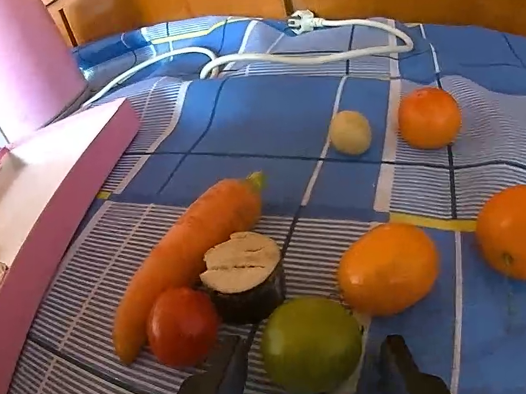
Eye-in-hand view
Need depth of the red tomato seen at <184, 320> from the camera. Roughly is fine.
12 centimetres.
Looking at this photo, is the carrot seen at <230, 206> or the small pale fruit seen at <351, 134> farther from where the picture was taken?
The small pale fruit.
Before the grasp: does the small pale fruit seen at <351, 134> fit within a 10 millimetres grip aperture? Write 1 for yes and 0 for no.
0
